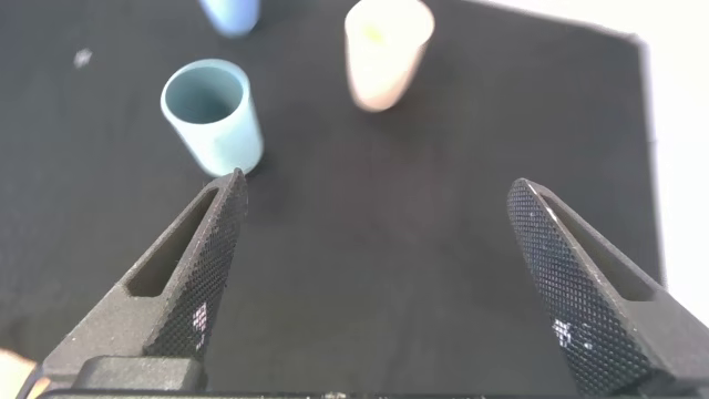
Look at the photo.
Camera-wise, the surface at (29, 154) or the surface at (223, 64), which is closer? Answer in a sentence.
The nearer to the camera, of the surface at (29, 154) and the surface at (223, 64), is the surface at (223, 64).
Compare the depth of the surface at (90, 178) and the surface at (516, 105). Which is farther? Answer in a sentence.
Looking at the surface at (90, 178) and the surface at (516, 105), the one further back is the surface at (516, 105).
In the actual world, the cream-beige cup at (386, 50) is how far from the surface at (223, 64) (millimetres)? A rough figure will do. Answer in a sentence.
The vector from the cream-beige cup at (386, 50) to the surface at (223, 64) has a length of 148 millimeters.
